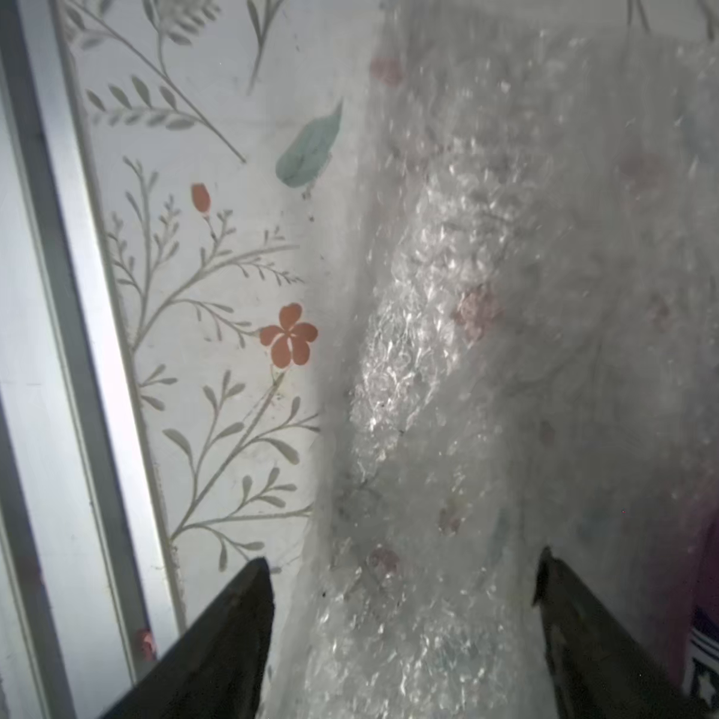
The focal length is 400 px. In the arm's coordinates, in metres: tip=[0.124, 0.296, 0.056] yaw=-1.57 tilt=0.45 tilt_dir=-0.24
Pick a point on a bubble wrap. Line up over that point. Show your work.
Bubble wrap: pixel (615, 196)
Going straight down, the gripper lands at: (398, 501)
Error right in the picture ≈ 0.077 m
Error up in the picture ≈ 0.102 m
Picture right, in the arm's axes = (cos(yaw), sin(yaw)) = (cos(-1.57), sin(-1.57)) = (0.001, -1.000)
Picture up, in the arm's axes = (-sin(yaw), cos(yaw)) = (1.000, 0.001)
Move = error right · picture right + error up · picture up = 0.077 · (0.001, -1.000) + 0.102 · (1.000, 0.001) = (0.102, -0.077) m
Goal = tip + move = (0.124, 0.296) + (0.102, -0.077) = (0.226, 0.219) m
Length of the move = √(0.102² + (-0.077)²) = 0.128 m
Already lined up (within 0.02 m)? 0.128 ≥ 0.02, so no
